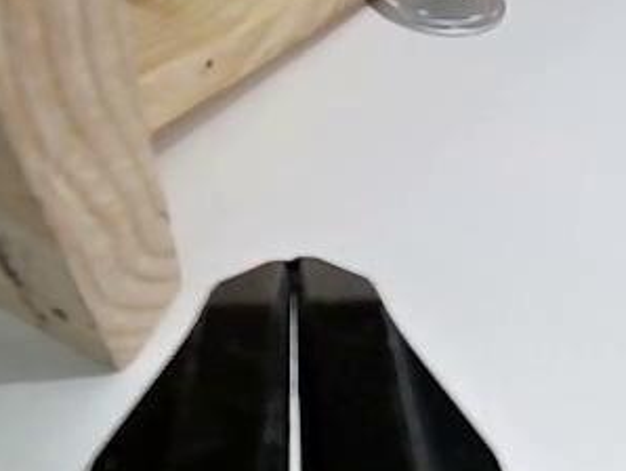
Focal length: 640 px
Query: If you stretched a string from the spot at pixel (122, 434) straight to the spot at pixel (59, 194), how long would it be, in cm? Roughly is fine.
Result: 5
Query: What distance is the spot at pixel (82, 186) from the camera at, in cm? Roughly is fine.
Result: 10
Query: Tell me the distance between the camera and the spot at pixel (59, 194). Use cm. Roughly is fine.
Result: 10
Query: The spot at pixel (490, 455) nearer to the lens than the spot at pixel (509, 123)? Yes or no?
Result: Yes.
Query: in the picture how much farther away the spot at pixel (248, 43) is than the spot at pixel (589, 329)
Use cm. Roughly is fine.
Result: 3
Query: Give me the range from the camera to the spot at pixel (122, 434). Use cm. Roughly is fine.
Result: 7
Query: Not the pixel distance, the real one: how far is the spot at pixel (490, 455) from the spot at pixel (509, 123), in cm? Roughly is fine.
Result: 17
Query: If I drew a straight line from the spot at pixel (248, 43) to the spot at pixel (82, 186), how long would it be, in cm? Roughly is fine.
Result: 10
